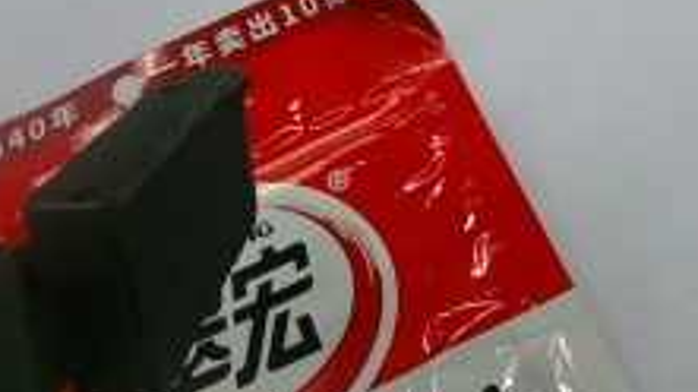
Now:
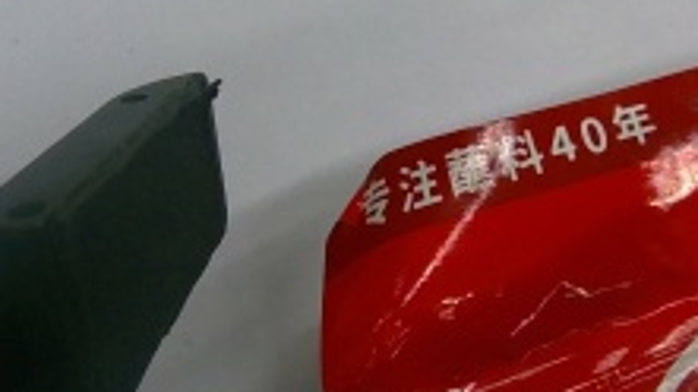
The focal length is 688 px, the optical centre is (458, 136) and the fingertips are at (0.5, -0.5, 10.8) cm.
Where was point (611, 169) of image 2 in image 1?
[48, 146]
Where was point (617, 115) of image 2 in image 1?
[54, 113]
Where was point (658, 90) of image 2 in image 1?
[83, 91]
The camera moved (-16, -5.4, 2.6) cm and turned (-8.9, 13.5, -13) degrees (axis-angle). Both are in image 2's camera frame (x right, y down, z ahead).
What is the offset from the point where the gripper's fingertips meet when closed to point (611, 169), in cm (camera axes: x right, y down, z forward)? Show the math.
In image 1: (48, 146)
Lens distortion: small
With the camera's turn undone = (48, 146) rotated by (8.9, -13.5, 13) degrees = (-202, -105)
Shift in x = -202 - 611 = -813 px
Pixels from centre = -202 - 458 = -660 px
Depth = (focal length * move right - pixels from centre * move ahead) / shift = (688 * (-16) - (-660) * 2.6) / (-813) = (-11008 - (-1716)) / (-813) = -9292 / (-813) = 11.4 cm
Right of the camera = (x - centre x) * depth / focal length = (611 - 458) * 11.4 / 688 = 2.5 cm
Down from the camera = (y - centre y) * depth / focal length = (169 - 136) * 11.4 / 688 = 0.5 cm
Offset = (right, down, depth) - fingertips = (2.5, 0.5, 11.4) - (0.5, -0.5, 10.8) = (2.0, 1.0, 0.6) cm
Between the fingers? maybe
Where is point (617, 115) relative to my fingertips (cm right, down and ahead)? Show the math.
In image 1: (54, 113)
Lens distortion: small
With the camera's turn undone = (54, 113) rotated by (8.9, -13.5, 13) degrees = (-188, -144)
Shift in x = -188 - 617 = -805 px
Pixels from centre = -188 - 458 = -646 px
Depth = (focal length * move right - pixels from centre * move ahead) / shift = (688 * (-16) - (-646) * 2.6) / (-805) = (-11008 - (-1679.6)) / (-805) = -9328.4 / (-805) = 11.6 cm
Right of the camera = (x - centre x) * depth / focal length = (617 - 458) * 11.6 / 688 = 2.7 cm
Down from the camera = (y - centre y) * depth / focal length = (115 - 136) * 11.6 / 688 = -0.4 cm
Offset = (right, down, depth) - fingertips = (2.7, -0.4, 11.6) - (0.5, -0.5, 10.8) = (2.2, 0.1, 0.8) cm
Between the fingers? maybe
